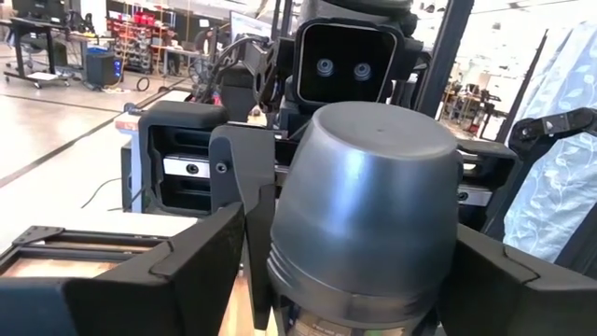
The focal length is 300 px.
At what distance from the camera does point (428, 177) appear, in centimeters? around 6.0 cm
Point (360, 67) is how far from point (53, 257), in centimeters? around 69.9 cm
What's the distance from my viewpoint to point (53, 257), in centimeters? around 57.9 cm
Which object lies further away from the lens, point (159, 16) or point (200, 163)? point (159, 16)
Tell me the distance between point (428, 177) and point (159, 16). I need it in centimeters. around 556.9 cm
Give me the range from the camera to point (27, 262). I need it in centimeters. around 56.0 cm
